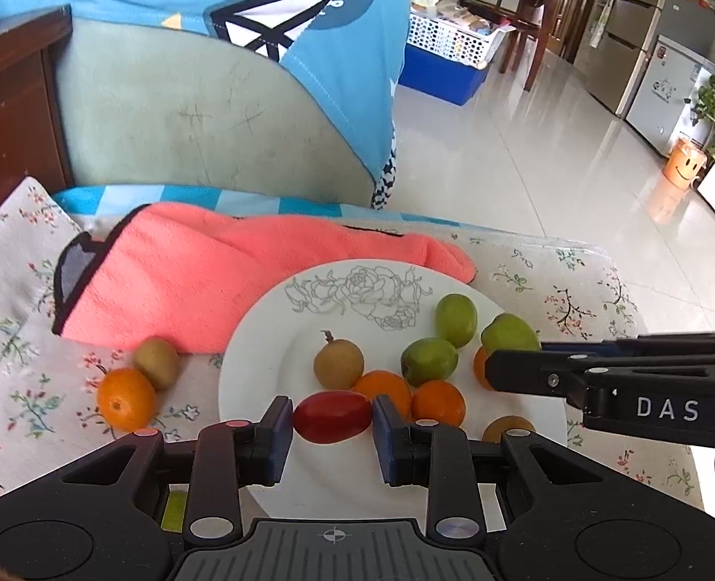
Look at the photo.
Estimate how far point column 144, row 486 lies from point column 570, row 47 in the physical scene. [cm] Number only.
488.2
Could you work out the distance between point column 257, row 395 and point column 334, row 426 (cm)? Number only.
7.6
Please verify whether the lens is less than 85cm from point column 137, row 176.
yes
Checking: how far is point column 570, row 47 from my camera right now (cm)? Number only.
348.1
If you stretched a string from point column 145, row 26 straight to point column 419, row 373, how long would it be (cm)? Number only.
33.7
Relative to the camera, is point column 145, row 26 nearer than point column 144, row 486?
no
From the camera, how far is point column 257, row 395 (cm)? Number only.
21.0
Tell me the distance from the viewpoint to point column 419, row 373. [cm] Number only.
22.7
